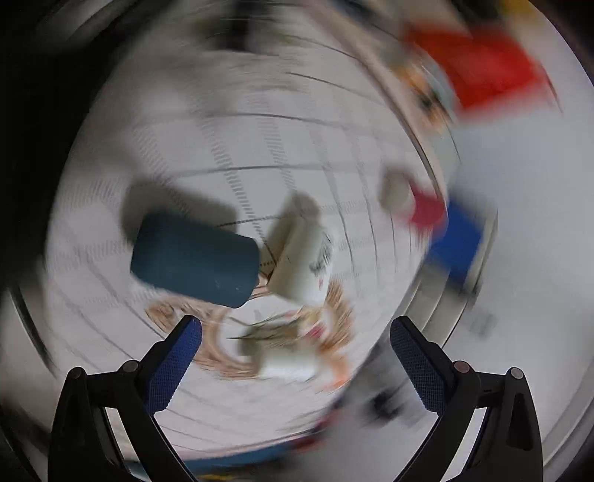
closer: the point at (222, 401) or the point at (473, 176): The point at (222, 401)
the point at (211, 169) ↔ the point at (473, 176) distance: 1.115 metres
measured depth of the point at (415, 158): 0.378 metres
